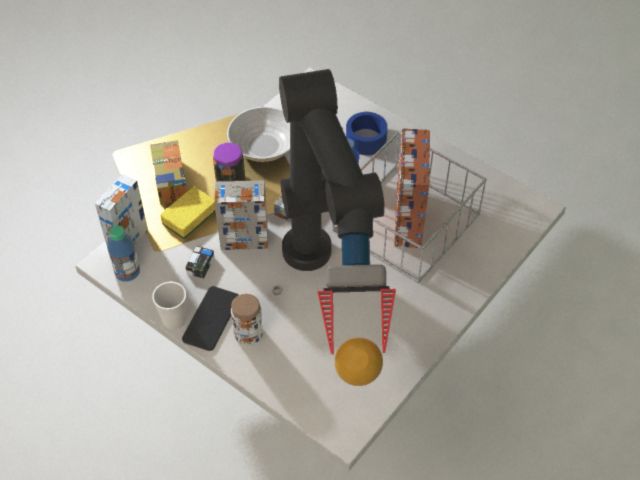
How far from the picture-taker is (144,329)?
288.1 cm

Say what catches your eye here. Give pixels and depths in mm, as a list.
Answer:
- box (122, 209): 2088 mm
- bowl (358, 361): 1704 mm

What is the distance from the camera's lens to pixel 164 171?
2237mm

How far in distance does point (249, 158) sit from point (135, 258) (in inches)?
14.92

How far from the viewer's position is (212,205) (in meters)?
2.233

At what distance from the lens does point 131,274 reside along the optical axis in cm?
212.8

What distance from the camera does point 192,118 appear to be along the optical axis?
3.412 meters

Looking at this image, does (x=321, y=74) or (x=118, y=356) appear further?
(x=118, y=356)

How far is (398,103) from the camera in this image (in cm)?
345.5

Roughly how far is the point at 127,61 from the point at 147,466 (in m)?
1.600

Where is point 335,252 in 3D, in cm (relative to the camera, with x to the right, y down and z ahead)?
(3.4, 2.8, 218.9)

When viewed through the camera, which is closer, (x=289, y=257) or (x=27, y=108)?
(x=289, y=257)

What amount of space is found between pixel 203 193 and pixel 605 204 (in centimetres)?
149.6

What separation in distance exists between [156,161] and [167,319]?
41.6 cm

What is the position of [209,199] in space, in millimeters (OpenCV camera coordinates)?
(-250, -92, 2239)

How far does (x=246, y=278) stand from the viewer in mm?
2146

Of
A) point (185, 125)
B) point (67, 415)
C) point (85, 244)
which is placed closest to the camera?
point (67, 415)

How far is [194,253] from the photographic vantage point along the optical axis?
2.153m
